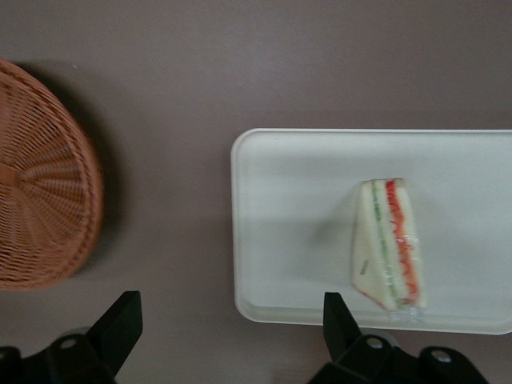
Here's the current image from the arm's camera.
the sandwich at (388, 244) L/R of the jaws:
Right.
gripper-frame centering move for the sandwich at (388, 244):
15.0 cm right, then 2.5 cm down.
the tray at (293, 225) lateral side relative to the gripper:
Right.
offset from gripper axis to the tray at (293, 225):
5.8 cm right, then 2.4 cm down.
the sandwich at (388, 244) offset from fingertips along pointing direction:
15.9 cm.
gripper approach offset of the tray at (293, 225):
23.4 cm.
